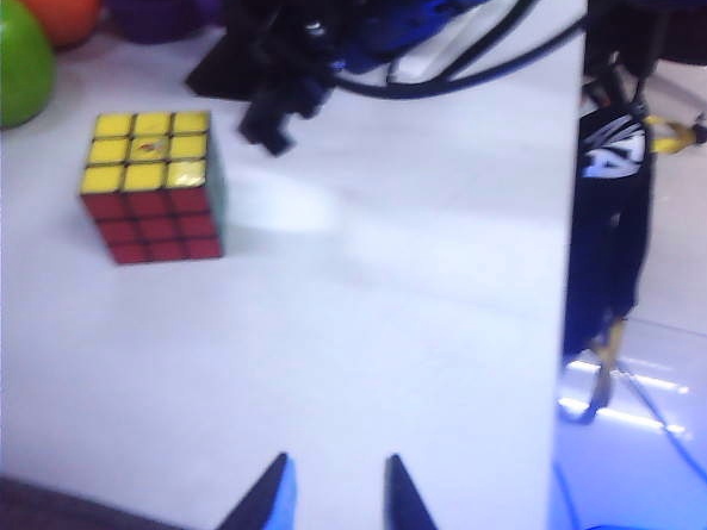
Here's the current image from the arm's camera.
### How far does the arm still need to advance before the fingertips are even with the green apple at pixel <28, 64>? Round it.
0.28 meters

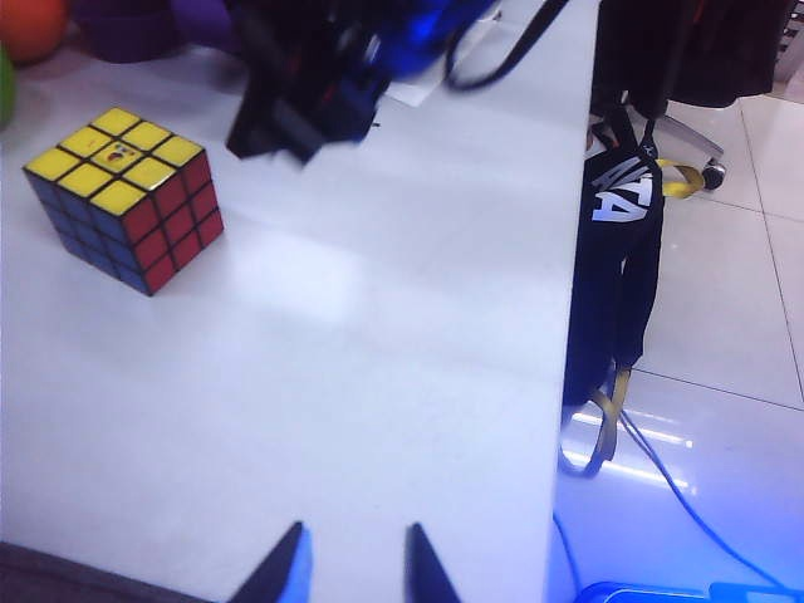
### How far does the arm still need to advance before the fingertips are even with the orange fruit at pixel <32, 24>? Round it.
0.33 meters

